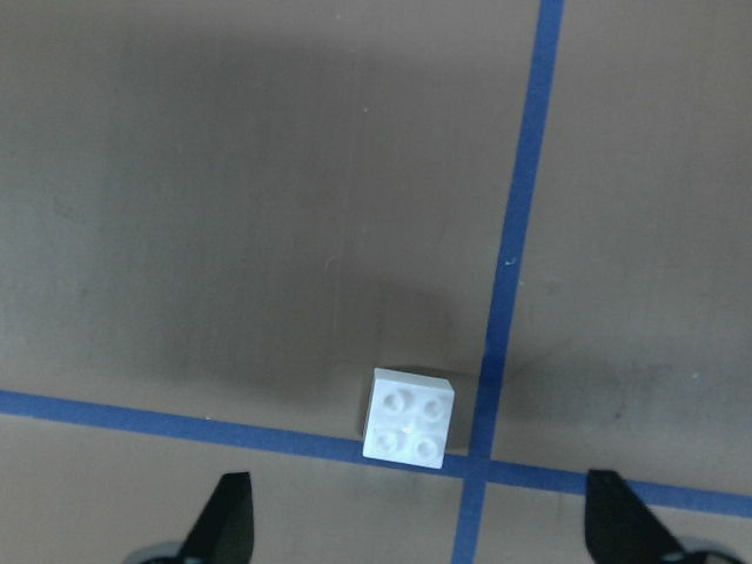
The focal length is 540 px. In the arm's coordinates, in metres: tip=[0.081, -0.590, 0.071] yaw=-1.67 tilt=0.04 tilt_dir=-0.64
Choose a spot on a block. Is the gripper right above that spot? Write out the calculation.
Block: pixel (408, 417)
Going straight down, the gripper lands at: (407, 418)
Gap right in the image ≈ 0.000 m
Gap up in the image ≈ 0.000 m
Image right, in the arm's axes = (cos(yaw), sin(yaw)) = (cos(-1.67), sin(-1.67)) = (-0.099, -0.995)
Image up, in the arm's axes = (-sin(yaw), cos(yaw)) = (0.995, -0.099)
Move = gap right * image right + gap up * image up = 0.000 * (-0.099, -0.995) + 0.000 * (0.995, -0.099) = (0.000, 0.000) m
Goal = tip + move = (0.081, -0.590) + (0.000, 0.000) = (0.081, -0.590) m
Length of the move = sqrt(0.000^2 + 0.000^2) = 0.000 m
Lined up (within 0.02 m)? 0.000 < 0.02, so yes
